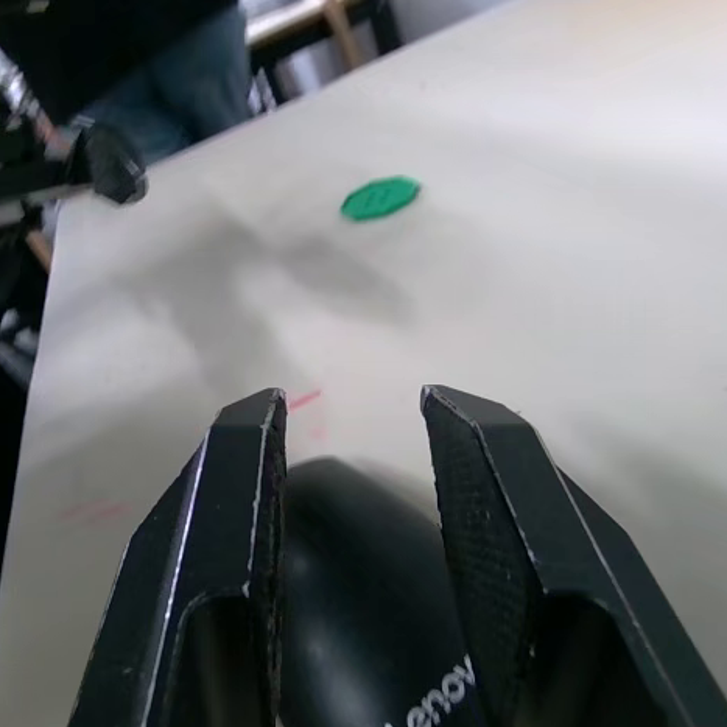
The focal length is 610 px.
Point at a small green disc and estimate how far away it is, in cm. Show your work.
Pixel: (379, 198)
Endpoints: (341, 211), (420, 185)
Apparent size = √((420 − 341)² + (211 − 185)²) = 83 px
True size ≈ 4.9 cm
Depth = focal length × true size ÷ apparent size = 610 × 4.9 ÷ 83 = 36.0 cm
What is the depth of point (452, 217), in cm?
32.8
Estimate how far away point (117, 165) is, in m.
0.220
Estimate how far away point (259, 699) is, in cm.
6.5
